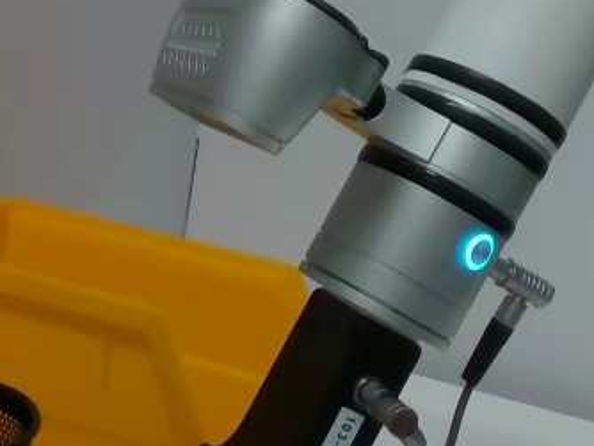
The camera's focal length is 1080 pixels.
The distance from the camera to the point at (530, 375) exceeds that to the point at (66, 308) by 0.384 m.
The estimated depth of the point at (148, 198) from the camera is 0.841 m.
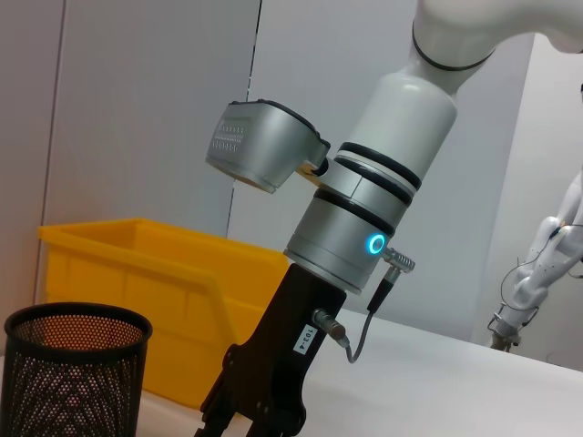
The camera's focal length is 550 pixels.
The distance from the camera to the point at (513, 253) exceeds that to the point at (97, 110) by 1.649 m.
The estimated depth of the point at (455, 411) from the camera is 0.549 m.
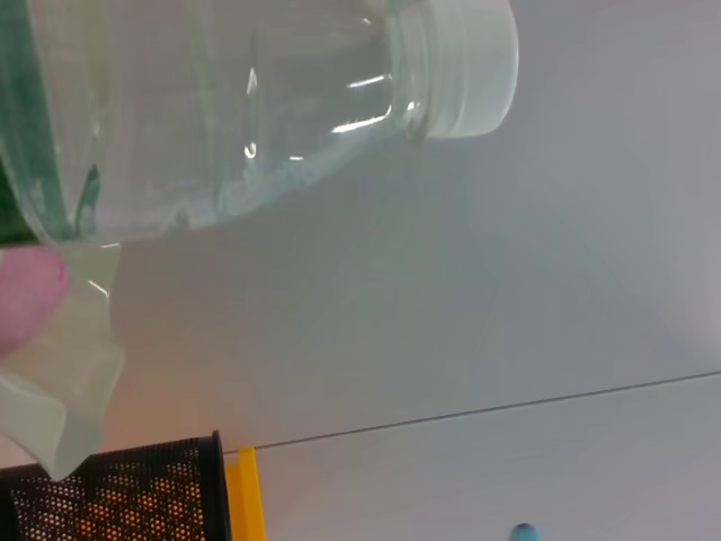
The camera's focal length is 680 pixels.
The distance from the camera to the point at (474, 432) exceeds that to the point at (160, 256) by 0.153 m.
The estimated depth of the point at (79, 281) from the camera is 0.353 m.
